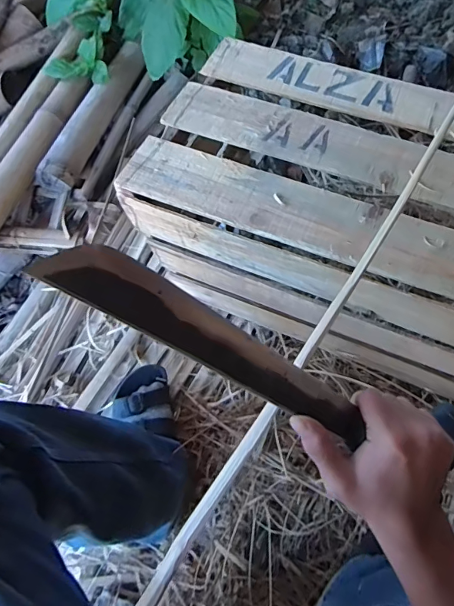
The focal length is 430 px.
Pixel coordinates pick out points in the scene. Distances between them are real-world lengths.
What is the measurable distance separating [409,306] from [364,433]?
222 millimetres

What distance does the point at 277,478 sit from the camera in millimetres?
723

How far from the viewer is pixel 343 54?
3.731 ft

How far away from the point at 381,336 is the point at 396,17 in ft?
3.734

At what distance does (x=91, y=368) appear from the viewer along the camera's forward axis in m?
0.868

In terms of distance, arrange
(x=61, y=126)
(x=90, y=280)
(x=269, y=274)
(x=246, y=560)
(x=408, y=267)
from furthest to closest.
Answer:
(x=61, y=126), (x=246, y=560), (x=269, y=274), (x=408, y=267), (x=90, y=280)

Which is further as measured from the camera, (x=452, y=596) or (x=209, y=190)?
(x=209, y=190)

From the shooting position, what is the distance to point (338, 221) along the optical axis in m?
0.516

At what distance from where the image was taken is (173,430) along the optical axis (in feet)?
2.591

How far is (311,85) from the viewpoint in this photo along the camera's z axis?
61.4 cm

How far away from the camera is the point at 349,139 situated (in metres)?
0.561

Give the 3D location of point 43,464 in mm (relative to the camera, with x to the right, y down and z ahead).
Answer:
(-181, 157, 493)

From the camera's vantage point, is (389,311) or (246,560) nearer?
(389,311)

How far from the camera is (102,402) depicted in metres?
0.851

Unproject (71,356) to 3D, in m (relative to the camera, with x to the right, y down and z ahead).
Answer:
(-0.293, 0.093, 0.900)

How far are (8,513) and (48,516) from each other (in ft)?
0.239

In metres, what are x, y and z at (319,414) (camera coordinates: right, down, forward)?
(0.075, 0.085, 0.347)

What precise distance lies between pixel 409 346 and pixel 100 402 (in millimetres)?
555

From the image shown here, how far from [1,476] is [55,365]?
467mm

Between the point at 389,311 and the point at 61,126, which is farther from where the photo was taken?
the point at 61,126

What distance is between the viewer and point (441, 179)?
1.676ft

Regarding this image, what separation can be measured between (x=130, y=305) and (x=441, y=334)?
1.331 ft

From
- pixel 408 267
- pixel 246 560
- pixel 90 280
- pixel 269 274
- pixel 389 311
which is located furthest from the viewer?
pixel 246 560
